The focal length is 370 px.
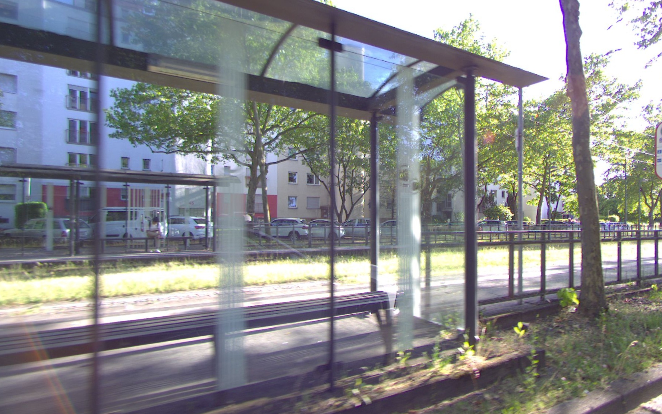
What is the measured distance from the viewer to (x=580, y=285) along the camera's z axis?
15.3ft

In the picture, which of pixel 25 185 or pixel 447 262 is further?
pixel 25 185

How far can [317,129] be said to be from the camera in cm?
242

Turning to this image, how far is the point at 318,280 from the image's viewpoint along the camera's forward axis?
854 centimetres

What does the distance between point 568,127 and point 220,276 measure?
6982mm

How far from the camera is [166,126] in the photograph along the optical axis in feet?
66.6

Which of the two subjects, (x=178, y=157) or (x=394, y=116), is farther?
(x=178, y=157)

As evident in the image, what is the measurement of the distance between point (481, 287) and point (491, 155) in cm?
2563

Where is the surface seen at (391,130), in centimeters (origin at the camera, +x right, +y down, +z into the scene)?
(46, -55, 275)

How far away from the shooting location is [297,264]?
1073 cm

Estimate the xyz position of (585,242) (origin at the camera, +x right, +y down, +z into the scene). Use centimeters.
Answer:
(329, 44, 465)

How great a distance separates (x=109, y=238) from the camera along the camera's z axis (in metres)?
12.2

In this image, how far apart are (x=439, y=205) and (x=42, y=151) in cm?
5126

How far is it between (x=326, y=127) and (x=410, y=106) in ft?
3.34

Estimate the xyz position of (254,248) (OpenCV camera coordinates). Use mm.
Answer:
(-2633, 1400, 12748)

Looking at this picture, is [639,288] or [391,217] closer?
[391,217]

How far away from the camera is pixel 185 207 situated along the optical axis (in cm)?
3266

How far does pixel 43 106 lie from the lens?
1215 inches

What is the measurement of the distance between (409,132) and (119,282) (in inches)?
268

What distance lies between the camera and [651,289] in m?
5.94

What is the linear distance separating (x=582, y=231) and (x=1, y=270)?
11634 mm

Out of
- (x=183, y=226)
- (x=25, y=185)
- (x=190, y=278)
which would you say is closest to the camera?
(x=190, y=278)

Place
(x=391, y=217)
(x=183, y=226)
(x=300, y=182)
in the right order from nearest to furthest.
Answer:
1. (x=391, y=217)
2. (x=183, y=226)
3. (x=300, y=182)
